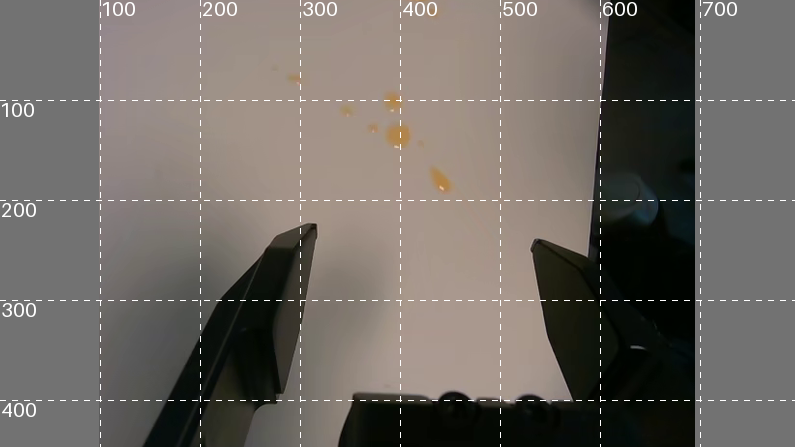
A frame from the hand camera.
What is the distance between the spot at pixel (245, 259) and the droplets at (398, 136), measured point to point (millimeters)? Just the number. 121
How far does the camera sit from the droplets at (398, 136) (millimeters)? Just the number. 249
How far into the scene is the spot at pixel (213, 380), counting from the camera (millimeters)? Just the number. 65
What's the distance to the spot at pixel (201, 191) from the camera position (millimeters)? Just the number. 203
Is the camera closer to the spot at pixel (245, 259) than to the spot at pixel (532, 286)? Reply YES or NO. YES
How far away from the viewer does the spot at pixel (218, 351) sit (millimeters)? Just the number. 70
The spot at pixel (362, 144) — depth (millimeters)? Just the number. 241
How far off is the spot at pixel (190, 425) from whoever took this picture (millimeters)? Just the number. 58
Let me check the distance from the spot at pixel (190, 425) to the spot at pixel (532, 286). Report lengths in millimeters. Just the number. 227
